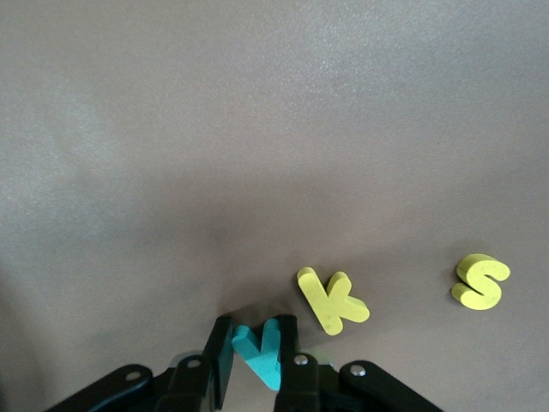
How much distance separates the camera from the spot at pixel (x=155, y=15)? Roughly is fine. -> 13 cm
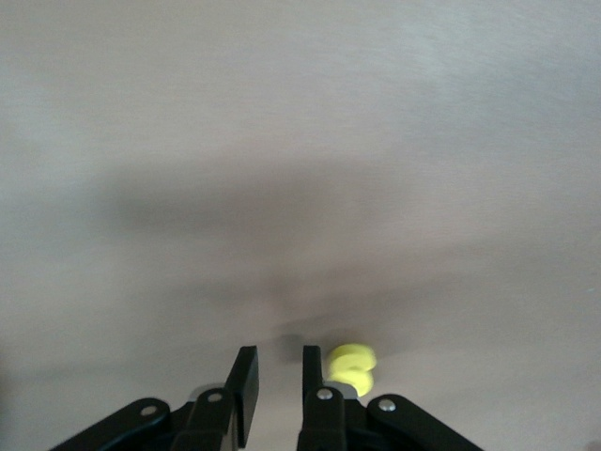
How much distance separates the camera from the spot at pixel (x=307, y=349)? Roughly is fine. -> 15 cm
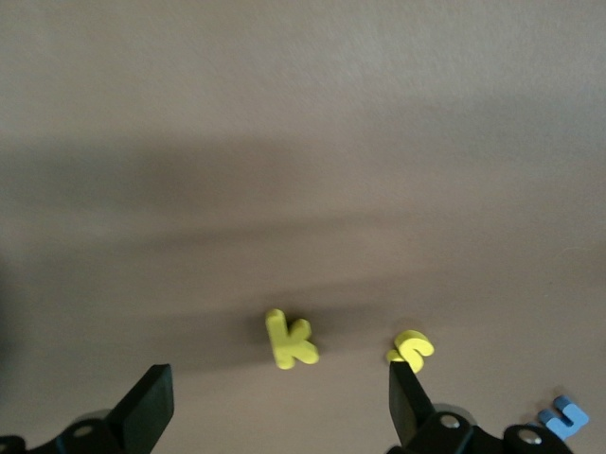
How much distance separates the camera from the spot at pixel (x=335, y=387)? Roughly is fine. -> 21 cm
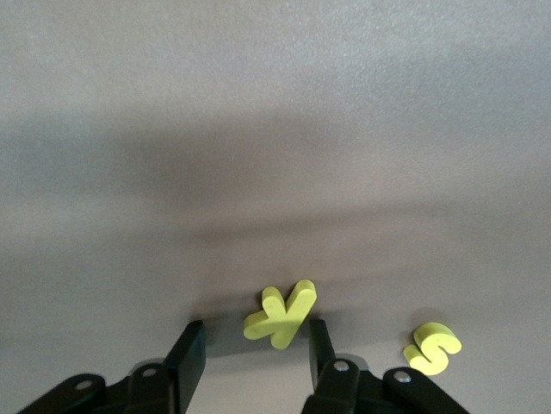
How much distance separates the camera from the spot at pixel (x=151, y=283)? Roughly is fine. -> 14 cm
